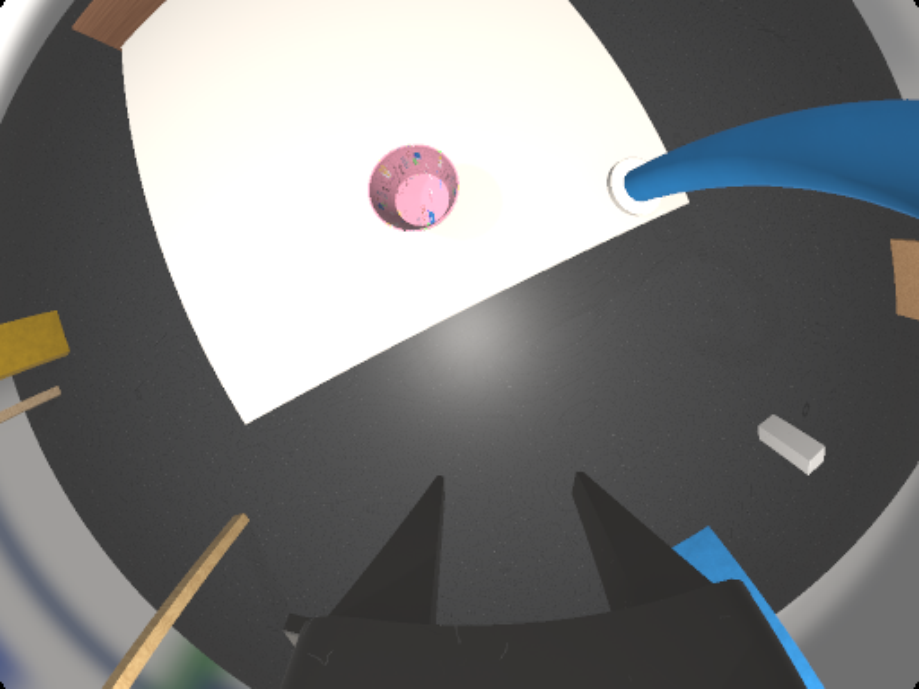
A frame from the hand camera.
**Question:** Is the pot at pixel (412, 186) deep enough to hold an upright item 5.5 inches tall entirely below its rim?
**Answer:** no

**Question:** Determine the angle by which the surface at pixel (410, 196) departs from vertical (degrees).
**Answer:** 90

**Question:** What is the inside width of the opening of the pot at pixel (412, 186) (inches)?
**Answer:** 4.1

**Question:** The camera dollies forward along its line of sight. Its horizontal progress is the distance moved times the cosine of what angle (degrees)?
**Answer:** 77

